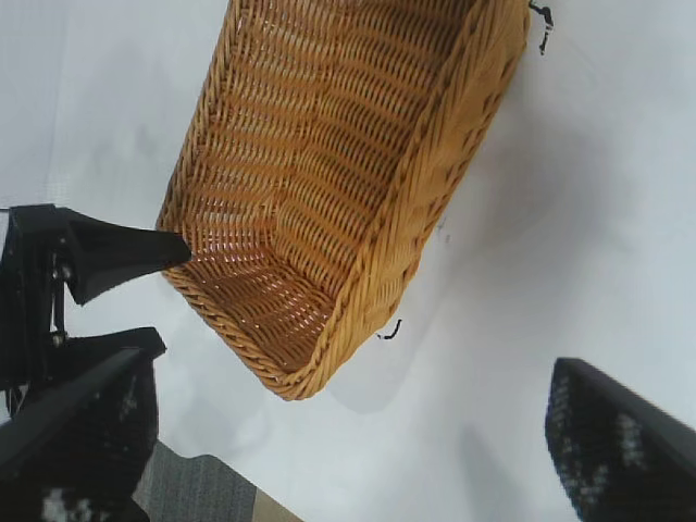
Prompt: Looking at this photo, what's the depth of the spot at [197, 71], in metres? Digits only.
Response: 0.503

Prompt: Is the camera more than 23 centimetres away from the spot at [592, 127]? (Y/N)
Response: Y

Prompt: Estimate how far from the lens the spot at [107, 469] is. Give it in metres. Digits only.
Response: 0.099

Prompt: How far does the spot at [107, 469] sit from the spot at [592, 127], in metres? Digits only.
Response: 0.275

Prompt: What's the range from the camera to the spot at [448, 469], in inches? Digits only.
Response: 13.8

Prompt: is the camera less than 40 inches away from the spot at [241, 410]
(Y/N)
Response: Y

